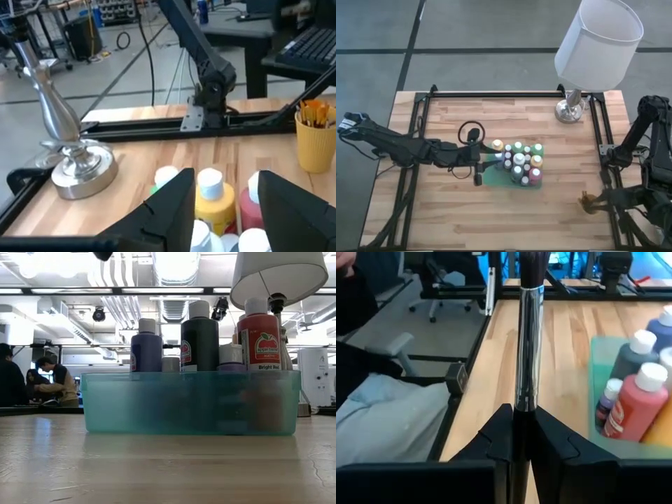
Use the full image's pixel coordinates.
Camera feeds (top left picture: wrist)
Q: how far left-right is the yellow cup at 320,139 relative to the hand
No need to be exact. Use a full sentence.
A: Laterally, the yellow cup at 320,139 lies away from the gripper tips by 184 millimeters to the right.
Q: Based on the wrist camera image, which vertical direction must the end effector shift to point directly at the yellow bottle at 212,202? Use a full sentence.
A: For pointing at the yellow bottle at 212,202, the required shift in the wrist image is down.
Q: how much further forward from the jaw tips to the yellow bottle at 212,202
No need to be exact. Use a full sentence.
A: Along where the gripper points, the separation between its tips and the yellow bottle at 212,202 is 156 millimeters.
